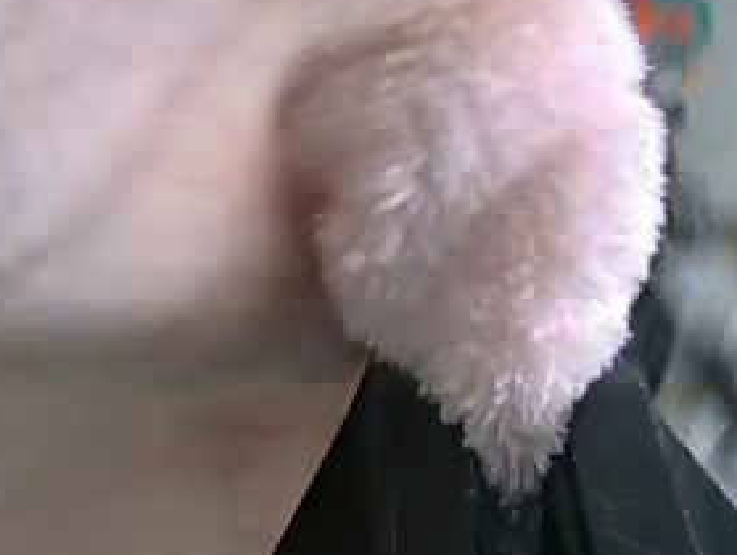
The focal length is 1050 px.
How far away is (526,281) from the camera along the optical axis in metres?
0.07

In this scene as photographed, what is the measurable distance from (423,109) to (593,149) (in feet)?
0.04

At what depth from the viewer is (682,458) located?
0.231 feet

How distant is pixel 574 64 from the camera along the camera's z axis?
0.07 m

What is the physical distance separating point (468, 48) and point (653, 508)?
3.4 centimetres

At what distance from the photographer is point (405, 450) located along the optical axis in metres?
0.07

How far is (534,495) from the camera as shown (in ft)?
0.23

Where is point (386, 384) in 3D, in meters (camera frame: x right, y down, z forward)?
(0.001, 0.007, 0.071)

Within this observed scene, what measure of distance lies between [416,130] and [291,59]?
11 millimetres

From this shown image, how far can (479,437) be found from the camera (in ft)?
0.23

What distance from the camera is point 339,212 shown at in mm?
74

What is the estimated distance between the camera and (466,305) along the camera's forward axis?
0.07m

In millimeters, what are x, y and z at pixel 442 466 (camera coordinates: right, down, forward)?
(5, 12, 68)

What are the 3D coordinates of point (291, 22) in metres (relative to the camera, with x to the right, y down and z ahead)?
(-0.006, -0.019, 0.077)

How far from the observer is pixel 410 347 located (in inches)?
2.83
